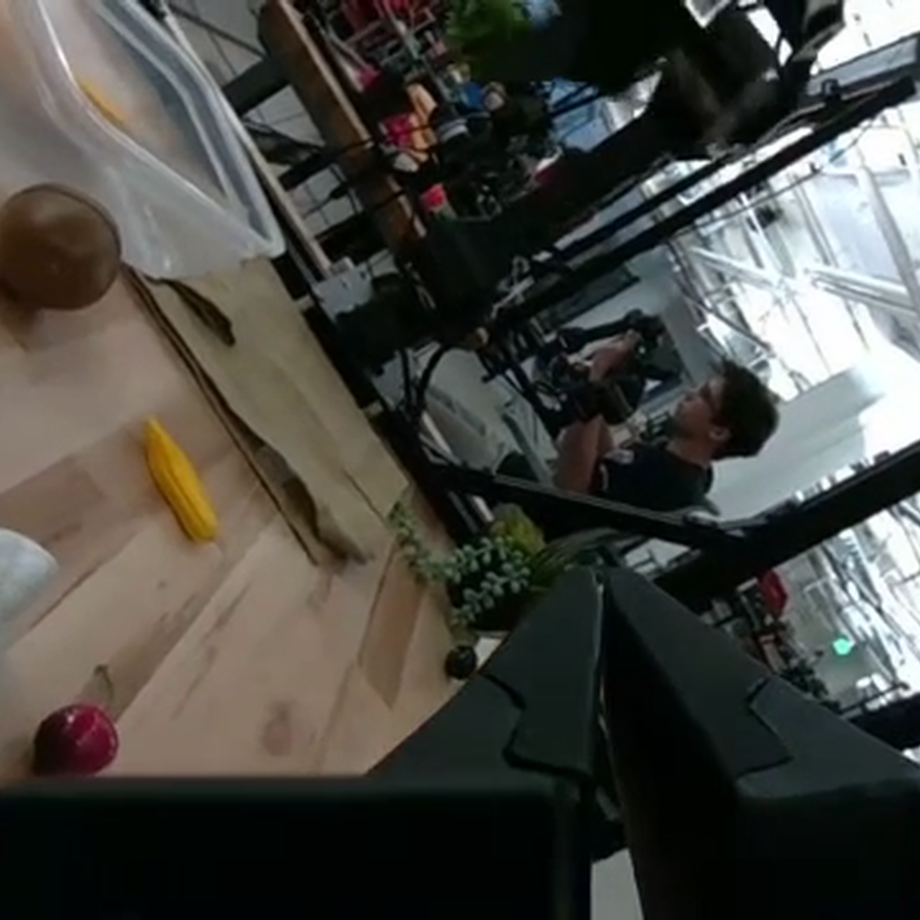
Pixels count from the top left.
Operator: In the wrist camera image, which vertical direction is the brown kiwi-like ball from the yellow toy banana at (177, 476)? Reply with down or up.
Robot: up
Operator: Move the yellow toy banana, not the camera: which way, horizontally, gets it centred in the image?
Robot: right
Operator: hey, quick one: which side does the brown kiwi-like ball need to scoot toward to be centred horizontally in the picture?
Robot: right
Operator: Can you tell me whether moving the gripper 0.1 meters forward would bring its fingertips beyond the brown kiwi-like ball?
Robot: no
